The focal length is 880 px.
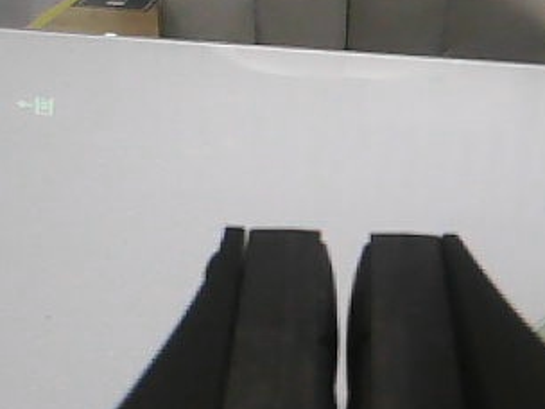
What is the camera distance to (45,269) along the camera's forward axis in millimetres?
500

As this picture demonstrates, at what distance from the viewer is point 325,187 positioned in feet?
1.95

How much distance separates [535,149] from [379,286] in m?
0.59

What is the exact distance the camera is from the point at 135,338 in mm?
448

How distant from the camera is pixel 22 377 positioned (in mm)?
422

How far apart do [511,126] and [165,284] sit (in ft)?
1.13

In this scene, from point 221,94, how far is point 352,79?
12.5cm

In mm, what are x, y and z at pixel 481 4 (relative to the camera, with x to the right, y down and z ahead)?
(257, -245, 1050)

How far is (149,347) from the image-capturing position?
0.44 meters

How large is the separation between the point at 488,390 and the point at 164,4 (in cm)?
97.0

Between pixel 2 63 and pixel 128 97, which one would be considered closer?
pixel 128 97

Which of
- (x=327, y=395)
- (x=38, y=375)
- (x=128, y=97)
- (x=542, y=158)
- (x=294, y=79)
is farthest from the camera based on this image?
(x=294, y=79)

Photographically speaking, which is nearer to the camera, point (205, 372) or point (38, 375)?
point (205, 372)

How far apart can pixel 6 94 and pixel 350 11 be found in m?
0.54

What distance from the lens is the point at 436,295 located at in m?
0.10

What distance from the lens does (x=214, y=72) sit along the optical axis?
0.79 metres

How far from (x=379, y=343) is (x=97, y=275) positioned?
0.41 m

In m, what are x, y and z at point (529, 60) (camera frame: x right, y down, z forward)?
(0.309, -0.172, 1.027)

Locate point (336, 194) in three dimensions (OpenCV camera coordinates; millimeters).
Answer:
(42, -6, 588)

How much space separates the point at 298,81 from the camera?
77.8cm

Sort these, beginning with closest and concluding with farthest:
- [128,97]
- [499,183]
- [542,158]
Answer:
[499,183] → [542,158] → [128,97]

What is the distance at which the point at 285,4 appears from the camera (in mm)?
1103
